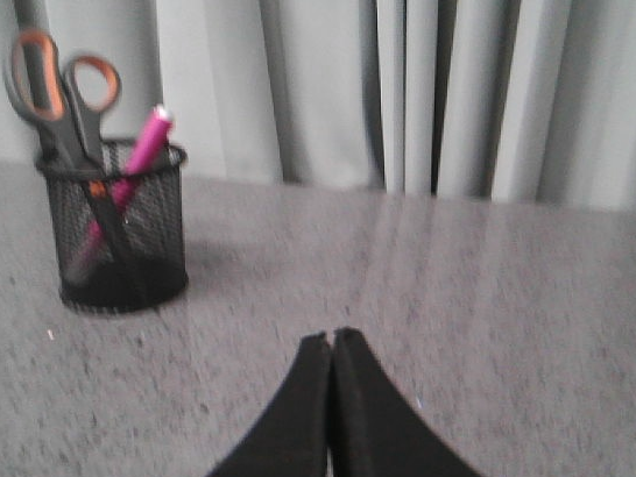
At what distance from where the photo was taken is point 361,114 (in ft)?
2.044

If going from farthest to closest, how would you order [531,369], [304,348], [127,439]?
1. [531,369]
2. [127,439]
3. [304,348]

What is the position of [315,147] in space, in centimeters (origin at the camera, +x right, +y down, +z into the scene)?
(-0.3, -10.5, 65.0)

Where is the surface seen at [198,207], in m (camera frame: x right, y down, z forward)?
(-0.115, -0.030, 0.553)

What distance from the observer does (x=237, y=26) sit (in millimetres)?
577

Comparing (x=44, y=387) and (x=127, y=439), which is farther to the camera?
(x=44, y=387)

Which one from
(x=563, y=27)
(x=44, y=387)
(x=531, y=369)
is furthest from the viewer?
(x=563, y=27)

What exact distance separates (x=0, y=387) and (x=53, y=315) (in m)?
0.072

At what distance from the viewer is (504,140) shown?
588mm

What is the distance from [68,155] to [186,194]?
8.56 inches

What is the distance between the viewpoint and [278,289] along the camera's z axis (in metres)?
0.406

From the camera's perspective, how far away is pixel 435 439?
7.6cm

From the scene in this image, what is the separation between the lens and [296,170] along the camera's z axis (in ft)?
2.187

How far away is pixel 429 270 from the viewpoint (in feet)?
1.434

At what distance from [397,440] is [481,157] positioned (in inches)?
22.34

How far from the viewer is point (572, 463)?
10.21 inches

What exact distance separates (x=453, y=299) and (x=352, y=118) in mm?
297

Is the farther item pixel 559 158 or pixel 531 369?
pixel 559 158

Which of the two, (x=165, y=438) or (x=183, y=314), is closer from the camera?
(x=165, y=438)

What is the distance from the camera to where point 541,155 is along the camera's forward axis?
59.3 cm

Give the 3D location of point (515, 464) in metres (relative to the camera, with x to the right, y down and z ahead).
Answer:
(0.089, 0.101, 0.258)

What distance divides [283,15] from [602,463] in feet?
1.658

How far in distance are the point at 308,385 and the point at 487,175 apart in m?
0.567
